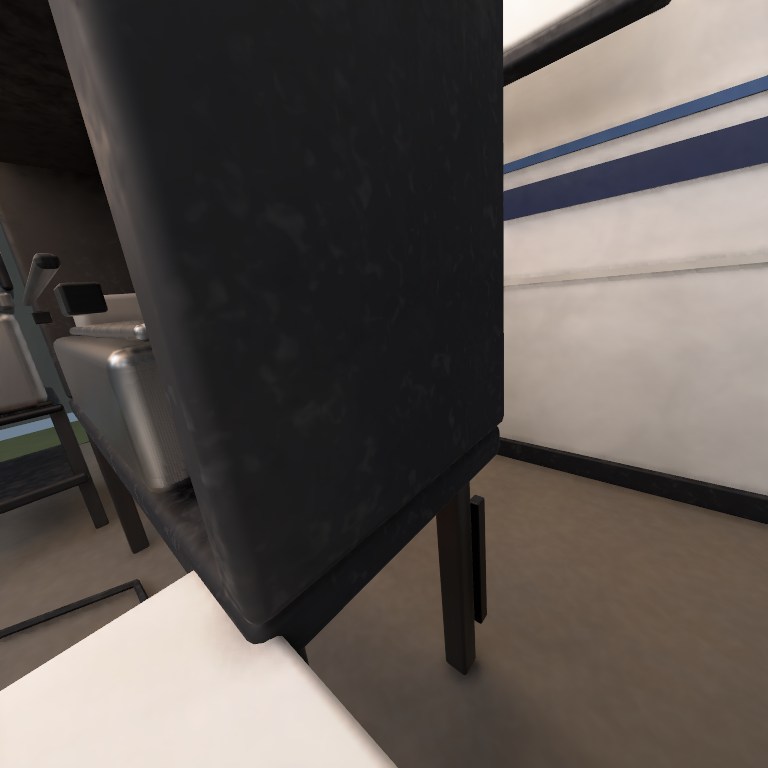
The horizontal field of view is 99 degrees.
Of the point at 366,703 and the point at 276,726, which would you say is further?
the point at 366,703

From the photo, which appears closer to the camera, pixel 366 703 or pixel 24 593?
pixel 366 703

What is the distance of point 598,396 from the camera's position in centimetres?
166.6

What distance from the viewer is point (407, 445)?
459mm

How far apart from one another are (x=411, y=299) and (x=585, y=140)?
63.19 inches

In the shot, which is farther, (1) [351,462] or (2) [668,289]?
(2) [668,289]

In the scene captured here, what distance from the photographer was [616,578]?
1194mm

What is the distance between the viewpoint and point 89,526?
5.988ft

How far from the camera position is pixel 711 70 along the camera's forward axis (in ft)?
3.79

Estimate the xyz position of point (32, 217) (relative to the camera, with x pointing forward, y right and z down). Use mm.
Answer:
(1261, -1354, -641)

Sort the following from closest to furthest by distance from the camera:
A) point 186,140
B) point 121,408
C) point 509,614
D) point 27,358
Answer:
1. point 186,140
2. point 121,408
3. point 509,614
4. point 27,358

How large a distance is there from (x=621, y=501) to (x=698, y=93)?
1.67 meters

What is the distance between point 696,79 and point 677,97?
0.195ft

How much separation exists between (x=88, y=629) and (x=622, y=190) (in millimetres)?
2728

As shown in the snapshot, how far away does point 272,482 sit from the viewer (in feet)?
1.00

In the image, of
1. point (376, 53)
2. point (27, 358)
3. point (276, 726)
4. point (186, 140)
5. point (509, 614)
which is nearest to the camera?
point (186, 140)

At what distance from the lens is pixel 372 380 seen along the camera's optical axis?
1.283 ft

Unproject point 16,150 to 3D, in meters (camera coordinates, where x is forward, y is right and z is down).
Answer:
(1.125, -1.263, -0.802)

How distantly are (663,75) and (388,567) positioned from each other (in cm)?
218.0

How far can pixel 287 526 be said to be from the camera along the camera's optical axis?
0.32 m

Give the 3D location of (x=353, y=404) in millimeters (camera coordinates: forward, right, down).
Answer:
(372, -35, 23)

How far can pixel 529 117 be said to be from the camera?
1543 millimetres

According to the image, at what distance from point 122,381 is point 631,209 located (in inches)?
73.03
